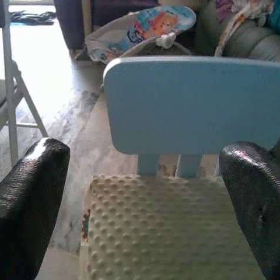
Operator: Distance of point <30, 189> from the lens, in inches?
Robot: Approximately 2.5 in
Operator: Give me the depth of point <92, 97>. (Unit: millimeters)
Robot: Approximately 1271 mm
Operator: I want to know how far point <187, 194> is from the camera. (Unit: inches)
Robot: Approximately 18.4 in
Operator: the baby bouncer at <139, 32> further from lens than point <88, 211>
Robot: Yes
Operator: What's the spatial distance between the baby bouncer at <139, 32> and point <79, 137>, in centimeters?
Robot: Approximately 72.3 cm
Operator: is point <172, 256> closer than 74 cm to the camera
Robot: Yes
